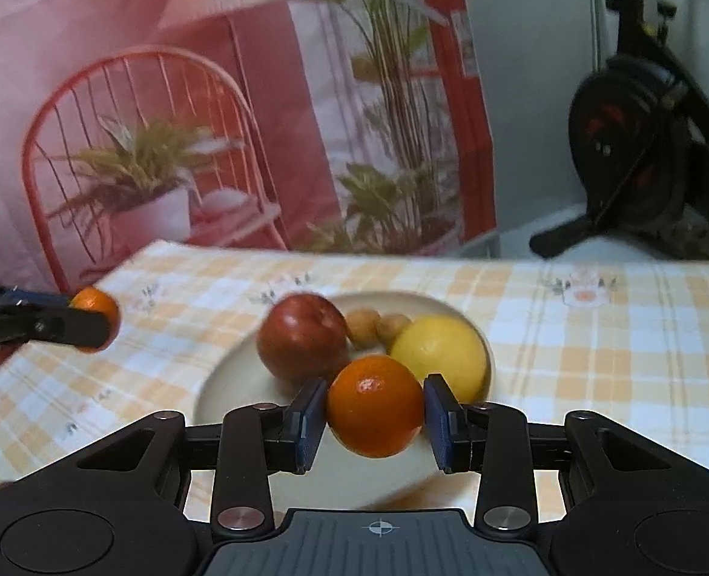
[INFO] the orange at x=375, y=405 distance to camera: 0.130 m
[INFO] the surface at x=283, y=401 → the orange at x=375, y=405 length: 0.192 m
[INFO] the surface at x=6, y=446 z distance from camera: 0.323 m
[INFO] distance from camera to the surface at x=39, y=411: 0.361 m
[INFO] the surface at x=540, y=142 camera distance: 1.337 m
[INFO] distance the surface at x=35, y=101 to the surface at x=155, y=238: 0.321 m
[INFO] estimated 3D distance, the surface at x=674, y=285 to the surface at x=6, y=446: 0.623 m
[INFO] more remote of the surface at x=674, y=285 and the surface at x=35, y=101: The surface at x=35, y=101
